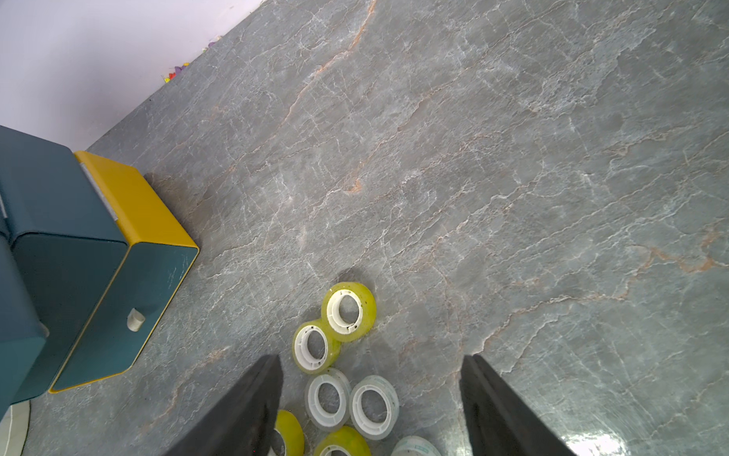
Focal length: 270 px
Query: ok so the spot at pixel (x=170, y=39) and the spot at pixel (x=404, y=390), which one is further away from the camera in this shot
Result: spot at pixel (x=170, y=39)
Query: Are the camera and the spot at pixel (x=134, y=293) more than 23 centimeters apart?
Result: yep
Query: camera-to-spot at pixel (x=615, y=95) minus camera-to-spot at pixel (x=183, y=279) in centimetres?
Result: -14.0
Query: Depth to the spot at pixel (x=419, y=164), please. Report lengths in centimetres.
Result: 25.2
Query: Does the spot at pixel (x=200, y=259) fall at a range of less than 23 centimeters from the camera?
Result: nope
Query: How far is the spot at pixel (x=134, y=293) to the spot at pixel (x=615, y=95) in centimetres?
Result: 48.6
